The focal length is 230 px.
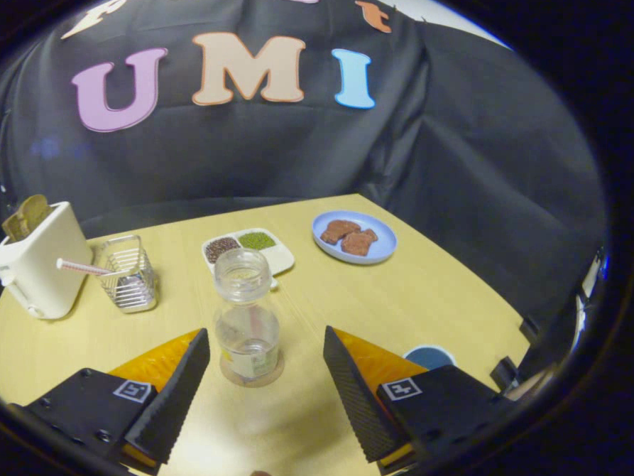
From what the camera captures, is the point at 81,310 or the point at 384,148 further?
the point at 384,148

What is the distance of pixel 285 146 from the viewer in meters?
0.688

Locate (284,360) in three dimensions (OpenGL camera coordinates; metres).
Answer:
(-0.035, -0.179, -0.257)

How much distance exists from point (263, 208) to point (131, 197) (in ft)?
1.323

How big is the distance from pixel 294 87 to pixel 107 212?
733mm

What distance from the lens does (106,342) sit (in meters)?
0.193

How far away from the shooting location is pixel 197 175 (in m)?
0.592

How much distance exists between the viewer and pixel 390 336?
30.8 centimetres

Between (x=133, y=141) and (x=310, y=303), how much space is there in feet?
2.122

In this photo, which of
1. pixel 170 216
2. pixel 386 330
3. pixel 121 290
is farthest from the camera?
pixel 170 216

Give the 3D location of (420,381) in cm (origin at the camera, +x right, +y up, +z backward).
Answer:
(4.6, -6.5, -7.0)

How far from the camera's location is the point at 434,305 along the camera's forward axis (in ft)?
1.214

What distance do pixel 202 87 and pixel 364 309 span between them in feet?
2.367

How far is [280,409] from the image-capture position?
191mm

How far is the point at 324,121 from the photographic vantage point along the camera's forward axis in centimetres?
70.4

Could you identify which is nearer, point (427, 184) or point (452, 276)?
point (452, 276)

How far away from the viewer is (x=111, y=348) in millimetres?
188

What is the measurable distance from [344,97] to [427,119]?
46.7cm

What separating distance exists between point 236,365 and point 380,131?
97.2cm

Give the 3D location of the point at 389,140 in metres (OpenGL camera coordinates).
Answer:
(0.328, 0.473, -0.886)

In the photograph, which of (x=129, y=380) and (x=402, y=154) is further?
(x=402, y=154)

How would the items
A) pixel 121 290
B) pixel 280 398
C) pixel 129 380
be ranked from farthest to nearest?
pixel 121 290 → pixel 280 398 → pixel 129 380

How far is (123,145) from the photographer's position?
42.1 centimetres
